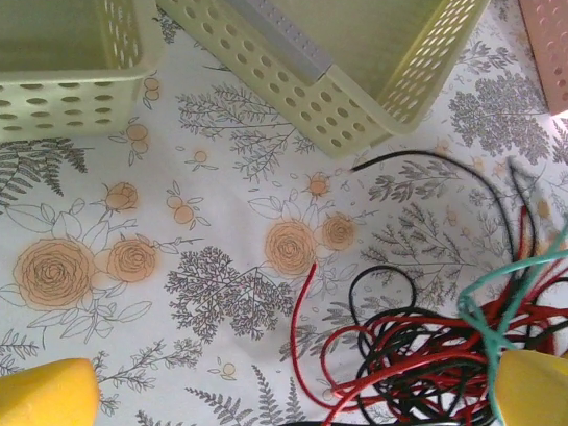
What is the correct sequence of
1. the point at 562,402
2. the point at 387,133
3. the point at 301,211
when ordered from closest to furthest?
the point at 562,402 → the point at 387,133 → the point at 301,211

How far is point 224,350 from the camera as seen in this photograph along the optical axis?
0.253 meters

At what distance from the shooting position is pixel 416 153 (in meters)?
0.358

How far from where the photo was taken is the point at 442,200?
35.8 cm

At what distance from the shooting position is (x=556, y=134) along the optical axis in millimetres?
451

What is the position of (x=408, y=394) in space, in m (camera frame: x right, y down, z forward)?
(0.075, 0.109, 0.239)

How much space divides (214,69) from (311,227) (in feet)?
0.443

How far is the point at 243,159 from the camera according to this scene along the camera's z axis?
0.952 ft

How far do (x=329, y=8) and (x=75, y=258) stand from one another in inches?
11.14

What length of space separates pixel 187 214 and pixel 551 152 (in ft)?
1.324

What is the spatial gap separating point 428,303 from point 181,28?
11.13 inches

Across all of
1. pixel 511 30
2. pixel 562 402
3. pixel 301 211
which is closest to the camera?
pixel 562 402

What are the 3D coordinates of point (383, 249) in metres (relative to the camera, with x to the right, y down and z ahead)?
(0.078, 0.029, 0.320)

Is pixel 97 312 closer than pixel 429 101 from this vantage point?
Yes

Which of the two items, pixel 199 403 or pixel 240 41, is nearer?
pixel 199 403

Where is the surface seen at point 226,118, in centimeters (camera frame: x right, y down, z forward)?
(-4.1, -6.8, 29.3)

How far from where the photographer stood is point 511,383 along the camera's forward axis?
8.6cm

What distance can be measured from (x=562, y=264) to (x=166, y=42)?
41.9 cm

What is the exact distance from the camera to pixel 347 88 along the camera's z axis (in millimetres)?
234

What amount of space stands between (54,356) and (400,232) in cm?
25.5

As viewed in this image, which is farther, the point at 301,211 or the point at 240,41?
the point at 301,211

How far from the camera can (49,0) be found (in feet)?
0.843

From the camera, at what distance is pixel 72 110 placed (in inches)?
8.28
